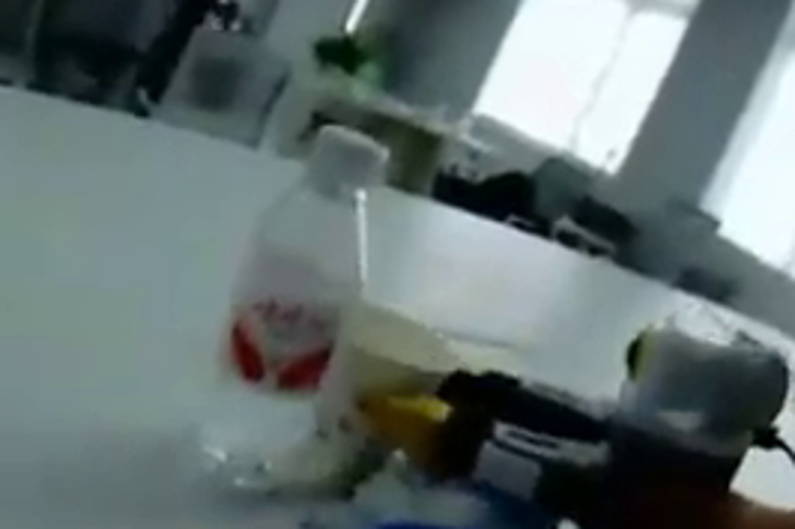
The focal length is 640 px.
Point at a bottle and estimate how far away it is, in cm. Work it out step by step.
Pixel: (303, 270)
Edge pixels: (234, 293), (341, 321)
Size in pixels = sqrt((341 - 234)^2 + (321 - 293)^2) = 111 px
Real size ≈ 4.9 cm
Distance = focal length * real size / size in pixels = 640 * 4.9 / 111 = 28.3 cm
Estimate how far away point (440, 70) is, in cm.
501.4
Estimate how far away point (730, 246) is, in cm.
273.4
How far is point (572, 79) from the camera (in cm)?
381.6
